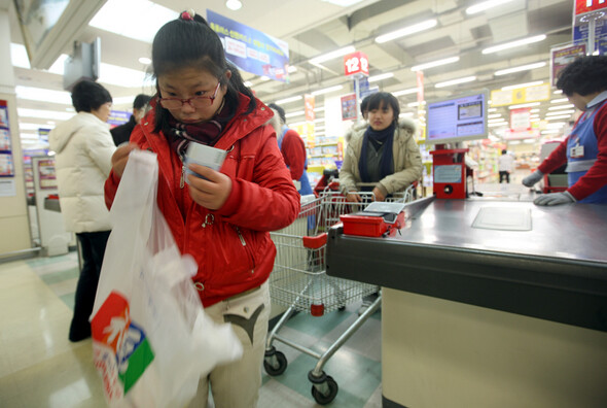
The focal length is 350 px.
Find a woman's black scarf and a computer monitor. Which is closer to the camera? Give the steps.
Woman's black scarf: at (385, 155), depth ≈ 194.3 cm
Computer monitor: at (457, 119), depth ≈ 167.0 cm
Comparison: 167.0 < 194.3
Closer to the camera: computer monitor
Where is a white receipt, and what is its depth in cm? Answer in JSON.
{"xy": [204, 157], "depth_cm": 67.1}
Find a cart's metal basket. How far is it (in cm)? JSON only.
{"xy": [311, 260], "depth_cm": 146.3}
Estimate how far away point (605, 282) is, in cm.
68.2
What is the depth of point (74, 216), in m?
1.88
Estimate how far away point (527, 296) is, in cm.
74.0
